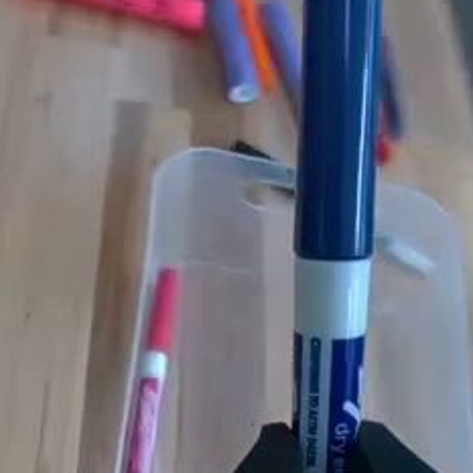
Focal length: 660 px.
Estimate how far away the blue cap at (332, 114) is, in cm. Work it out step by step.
Real size ≈ 1.0 cm
Edges: (303, 114), (376, 116)
Size in pixels = √((376 - 303)² + (116 - 114)²) = 73 px
Distance from the camera = focal length · real size / size in pixels = 660 · 1.0 / 73 = 9.0 cm
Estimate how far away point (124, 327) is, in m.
0.328
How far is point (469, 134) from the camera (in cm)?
44.6
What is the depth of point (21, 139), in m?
0.355
